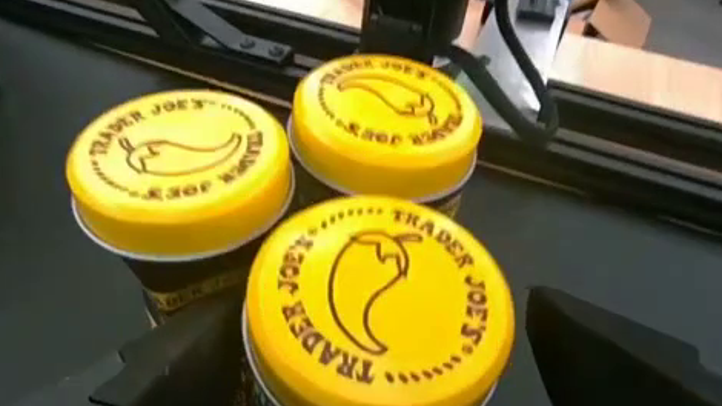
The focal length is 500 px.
- pixel column 460, row 299 camera distance: 88 millimeters
- pixel column 675, row 91 camera distance: 346 millimeters
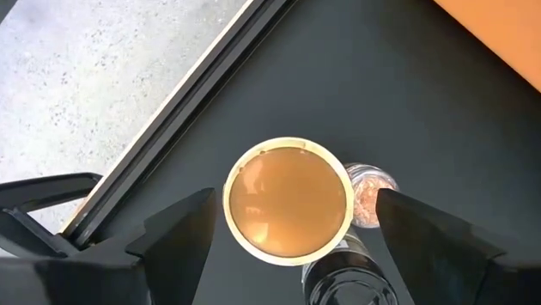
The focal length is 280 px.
- pixel column 440, row 174 camera distance: 220 millimeters
- pixel column 107, row 82 camera distance: 1067 millimeters
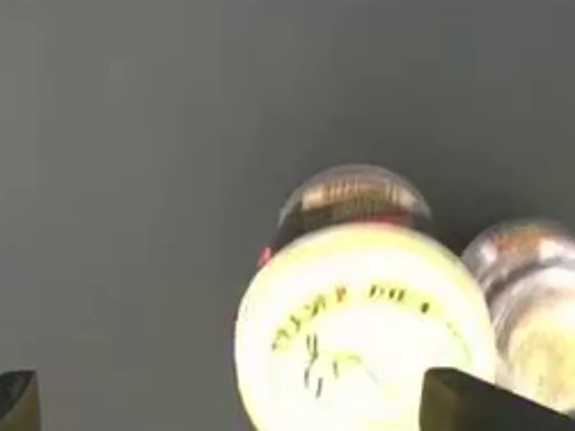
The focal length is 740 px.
- pixel column 159, row 150 camera distance: 243 millimeters
- pixel column 569, row 90 camera distance: 235 millimeters
